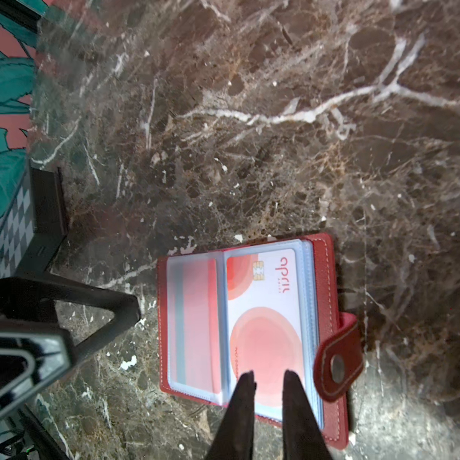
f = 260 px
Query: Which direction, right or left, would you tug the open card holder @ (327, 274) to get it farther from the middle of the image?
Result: Right
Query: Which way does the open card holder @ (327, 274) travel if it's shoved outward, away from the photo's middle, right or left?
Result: Right
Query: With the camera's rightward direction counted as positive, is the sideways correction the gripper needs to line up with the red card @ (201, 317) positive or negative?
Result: Negative
